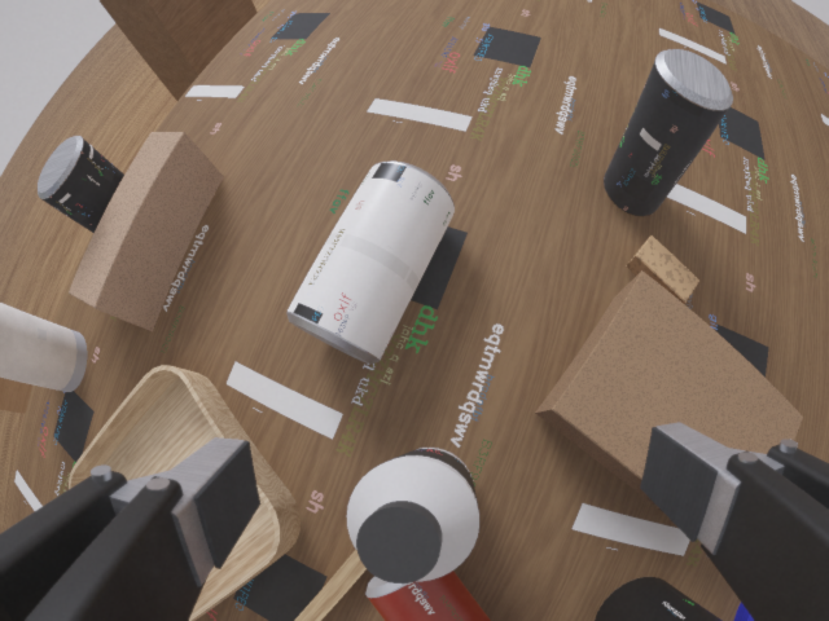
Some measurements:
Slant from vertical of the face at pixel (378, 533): 90°
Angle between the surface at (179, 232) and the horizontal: 90°
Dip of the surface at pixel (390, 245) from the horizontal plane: 30°
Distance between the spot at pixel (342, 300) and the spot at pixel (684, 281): 23.5 centimetres
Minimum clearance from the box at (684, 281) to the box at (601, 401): 2.2 centimetres
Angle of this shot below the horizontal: 72°
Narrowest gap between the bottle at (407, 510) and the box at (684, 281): 18.5 centimetres
